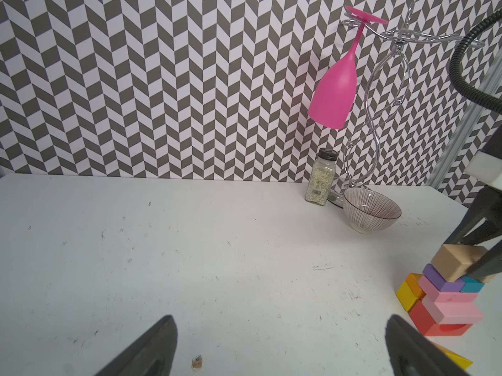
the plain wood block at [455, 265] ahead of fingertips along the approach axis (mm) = 122
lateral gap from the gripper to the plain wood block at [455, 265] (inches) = right 8.0
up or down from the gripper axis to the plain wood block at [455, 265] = down
